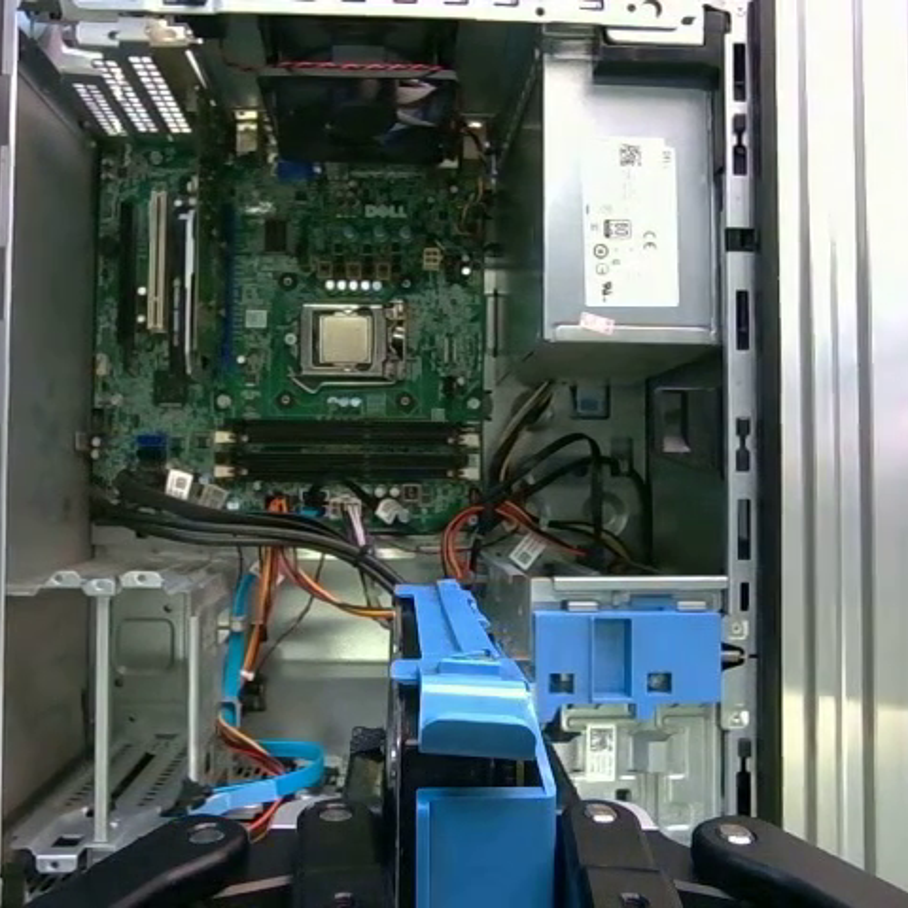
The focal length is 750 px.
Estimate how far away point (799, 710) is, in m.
0.494
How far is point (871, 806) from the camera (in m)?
0.494
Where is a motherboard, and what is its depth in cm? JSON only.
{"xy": [290, 311], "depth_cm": 46.8}
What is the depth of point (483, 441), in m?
0.470
